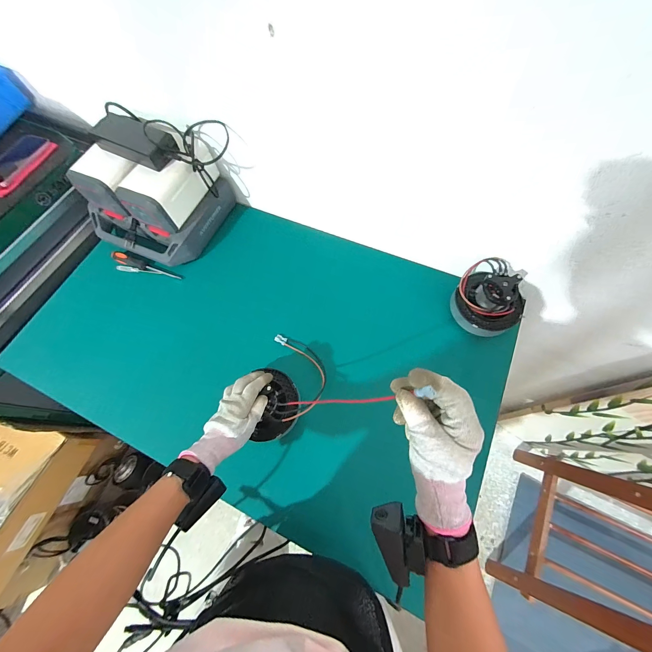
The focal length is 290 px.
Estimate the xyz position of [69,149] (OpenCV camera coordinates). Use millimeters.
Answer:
(-609, -418, 688)

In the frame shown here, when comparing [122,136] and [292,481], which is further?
[122,136]

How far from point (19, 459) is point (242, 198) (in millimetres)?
1005

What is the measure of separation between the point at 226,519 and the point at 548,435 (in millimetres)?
1266

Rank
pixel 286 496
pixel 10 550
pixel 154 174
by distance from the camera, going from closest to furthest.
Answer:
1. pixel 286 496
2. pixel 154 174
3. pixel 10 550

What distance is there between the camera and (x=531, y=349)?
782 millimetres

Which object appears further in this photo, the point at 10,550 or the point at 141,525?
the point at 10,550

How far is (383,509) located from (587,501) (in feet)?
4.64

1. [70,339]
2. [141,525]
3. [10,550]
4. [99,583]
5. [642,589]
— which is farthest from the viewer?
[642,589]

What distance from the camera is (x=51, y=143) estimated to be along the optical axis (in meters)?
0.69

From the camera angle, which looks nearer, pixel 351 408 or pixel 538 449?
pixel 351 408

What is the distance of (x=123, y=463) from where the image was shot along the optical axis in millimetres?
1152

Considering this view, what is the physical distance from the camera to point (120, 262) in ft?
2.32

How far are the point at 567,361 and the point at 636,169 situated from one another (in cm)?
56.3

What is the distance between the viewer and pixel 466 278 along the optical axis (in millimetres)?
579

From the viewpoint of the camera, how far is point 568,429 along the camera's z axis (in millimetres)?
962

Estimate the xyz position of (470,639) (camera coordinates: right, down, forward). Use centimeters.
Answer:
(12.7, 27.5, 25.4)

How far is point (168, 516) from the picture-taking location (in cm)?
33.2

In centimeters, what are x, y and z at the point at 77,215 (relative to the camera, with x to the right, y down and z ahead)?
(-63.4, -28.1, 74.0)

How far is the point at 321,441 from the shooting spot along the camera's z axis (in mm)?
541

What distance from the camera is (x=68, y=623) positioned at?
0.765 feet

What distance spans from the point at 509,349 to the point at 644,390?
0.38 meters

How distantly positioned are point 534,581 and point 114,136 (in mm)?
1609
